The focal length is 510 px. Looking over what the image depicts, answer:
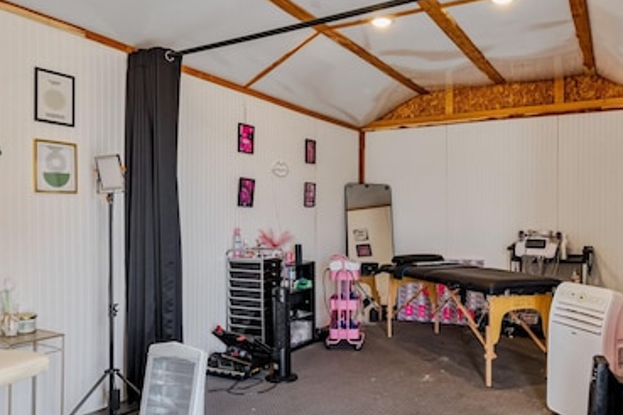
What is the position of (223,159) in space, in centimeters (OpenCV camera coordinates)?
(-79, -43, 472)

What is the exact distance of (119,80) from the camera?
12.3 feet

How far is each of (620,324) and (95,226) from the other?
3399 millimetres

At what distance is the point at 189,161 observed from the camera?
438 cm

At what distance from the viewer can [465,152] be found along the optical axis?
6.04 meters

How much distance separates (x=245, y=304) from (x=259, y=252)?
0.49m

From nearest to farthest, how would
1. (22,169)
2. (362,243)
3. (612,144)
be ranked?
1. (22,169)
2. (612,144)
3. (362,243)

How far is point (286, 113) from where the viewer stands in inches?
218

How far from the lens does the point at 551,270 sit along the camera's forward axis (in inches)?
214

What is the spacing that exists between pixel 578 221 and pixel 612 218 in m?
0.32

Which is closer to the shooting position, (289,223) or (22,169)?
(22,169)

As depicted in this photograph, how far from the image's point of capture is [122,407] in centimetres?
351

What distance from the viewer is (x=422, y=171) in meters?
6.35

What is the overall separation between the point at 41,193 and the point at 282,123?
2720 mm

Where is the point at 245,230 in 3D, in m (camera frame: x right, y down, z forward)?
(-0.62, 0.23, 4.98)

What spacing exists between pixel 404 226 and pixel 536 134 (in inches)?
74.6

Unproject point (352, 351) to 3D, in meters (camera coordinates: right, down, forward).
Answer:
(0.40, 1.40, 4.90)

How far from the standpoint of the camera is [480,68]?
5241 mm

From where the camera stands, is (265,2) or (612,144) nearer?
(265,2)

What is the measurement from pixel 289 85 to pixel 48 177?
102 inches

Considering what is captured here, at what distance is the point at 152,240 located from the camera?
358 cm

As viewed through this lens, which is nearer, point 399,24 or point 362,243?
point 399,24

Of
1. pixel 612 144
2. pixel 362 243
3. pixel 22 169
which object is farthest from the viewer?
pixel 362 243
